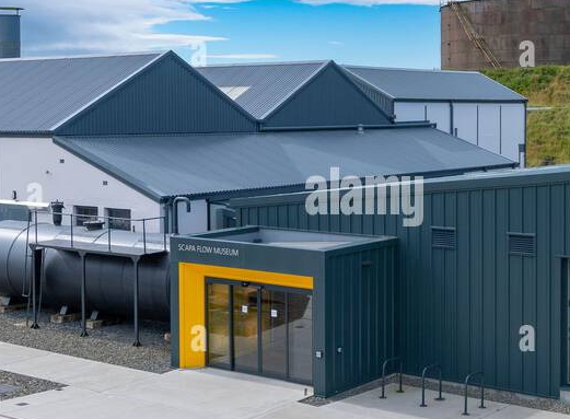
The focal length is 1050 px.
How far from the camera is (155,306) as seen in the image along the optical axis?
25172 mm

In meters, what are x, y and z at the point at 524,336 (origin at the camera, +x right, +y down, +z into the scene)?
(4.57, 2.42, 19.70)

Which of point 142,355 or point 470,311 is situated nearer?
point 470,311

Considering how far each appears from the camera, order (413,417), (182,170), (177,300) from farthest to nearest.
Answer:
(182,170) > (177,300) > (413,417)

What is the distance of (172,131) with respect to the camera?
116 ft

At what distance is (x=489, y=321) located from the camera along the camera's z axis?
20220 mm

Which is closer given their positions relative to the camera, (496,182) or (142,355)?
(496,182)

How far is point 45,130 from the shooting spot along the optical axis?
31554 millimetres

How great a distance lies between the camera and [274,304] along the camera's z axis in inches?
844

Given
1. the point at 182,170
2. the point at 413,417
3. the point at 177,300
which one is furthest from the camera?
the point at 182,170

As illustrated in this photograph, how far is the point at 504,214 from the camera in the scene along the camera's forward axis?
20.0 meters

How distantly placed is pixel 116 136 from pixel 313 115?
10.7 metres

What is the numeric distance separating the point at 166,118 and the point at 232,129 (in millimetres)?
3369

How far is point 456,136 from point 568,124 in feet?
74.6

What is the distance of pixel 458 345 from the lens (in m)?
20.7

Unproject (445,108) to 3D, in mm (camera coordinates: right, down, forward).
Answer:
(8341, -5205, 54191)

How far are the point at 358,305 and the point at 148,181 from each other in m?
10.3

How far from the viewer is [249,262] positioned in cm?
2142

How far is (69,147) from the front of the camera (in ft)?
101

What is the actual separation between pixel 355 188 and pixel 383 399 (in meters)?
4.81

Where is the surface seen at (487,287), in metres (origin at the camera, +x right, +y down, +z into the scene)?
(3.95, 1.51, 20.25)

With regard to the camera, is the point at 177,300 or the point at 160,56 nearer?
the point at 177,300

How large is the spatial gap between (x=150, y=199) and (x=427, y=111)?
89.1 feet
